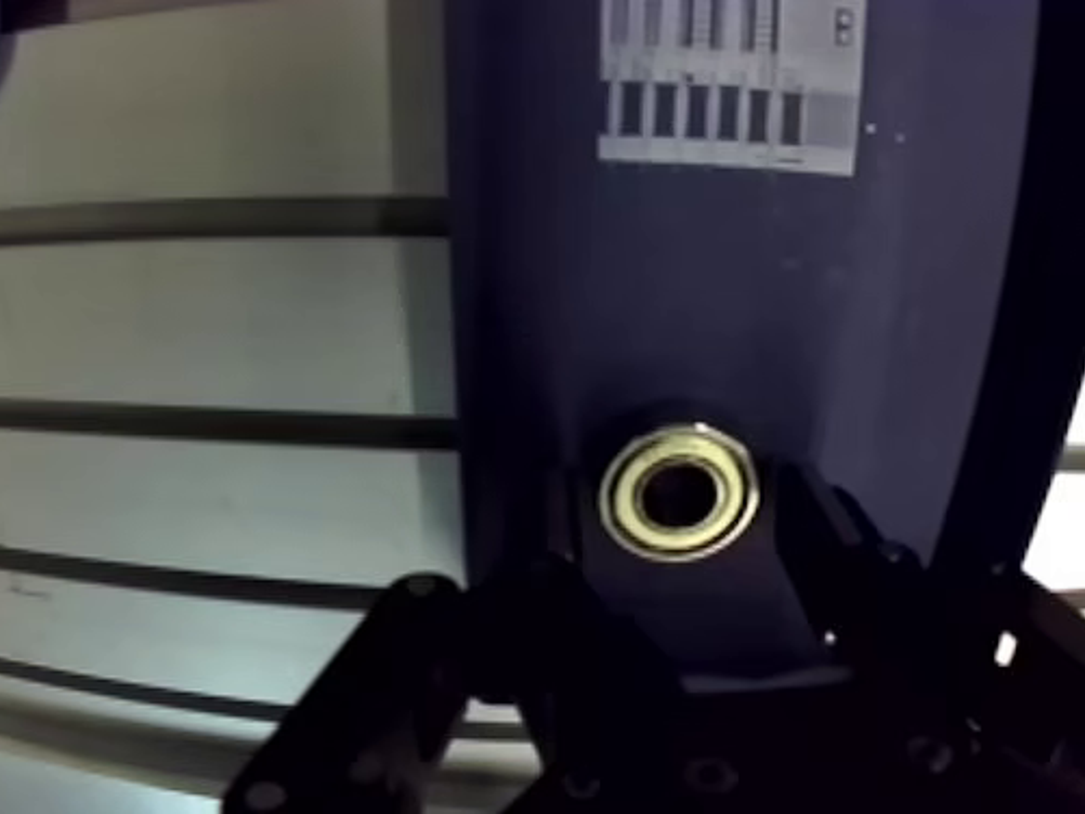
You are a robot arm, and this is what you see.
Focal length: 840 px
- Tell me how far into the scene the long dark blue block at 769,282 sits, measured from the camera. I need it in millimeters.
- It's roughly 161mm from the lens.
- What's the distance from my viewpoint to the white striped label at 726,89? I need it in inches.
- I'd estimate 6in.
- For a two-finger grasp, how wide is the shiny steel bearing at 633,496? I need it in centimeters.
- Maybe 3cm.
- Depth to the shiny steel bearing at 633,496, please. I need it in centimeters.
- 17cm or so.
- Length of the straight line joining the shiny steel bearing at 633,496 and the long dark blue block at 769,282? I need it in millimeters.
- Approximately 52mm.
